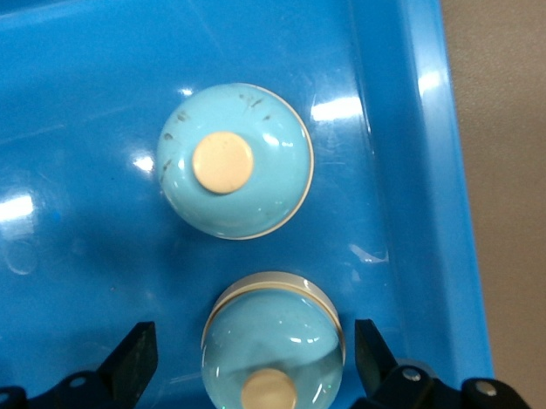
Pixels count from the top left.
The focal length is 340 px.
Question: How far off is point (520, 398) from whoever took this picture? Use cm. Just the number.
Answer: 9.1

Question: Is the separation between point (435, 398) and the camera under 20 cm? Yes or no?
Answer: yes

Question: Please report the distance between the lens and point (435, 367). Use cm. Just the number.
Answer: 14.0

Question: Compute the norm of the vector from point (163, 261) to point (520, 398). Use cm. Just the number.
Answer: 14.1

